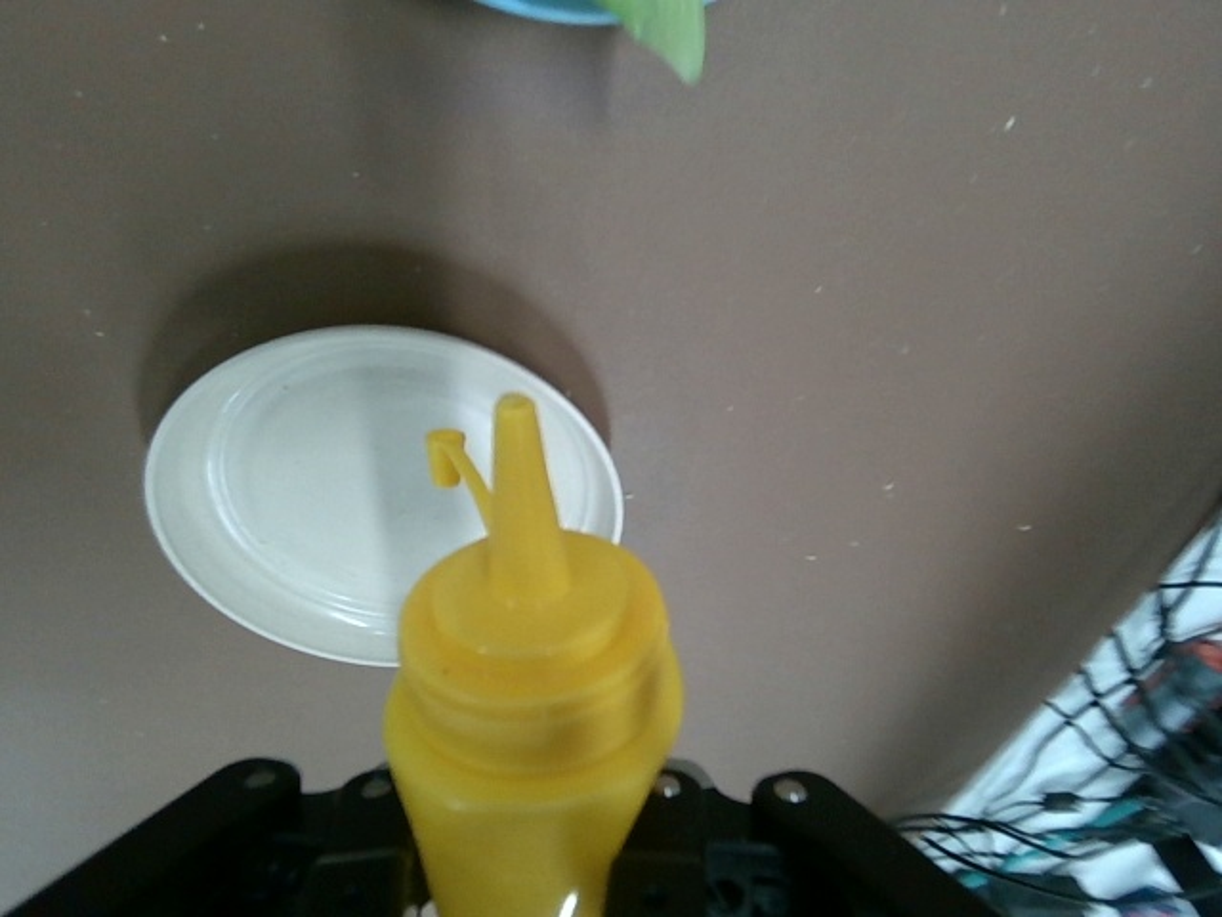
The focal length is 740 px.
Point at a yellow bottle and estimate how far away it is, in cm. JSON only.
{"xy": [537, 702], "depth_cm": 10.0}
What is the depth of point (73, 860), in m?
0.513
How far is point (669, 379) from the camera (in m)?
0.322
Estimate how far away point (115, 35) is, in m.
0.224
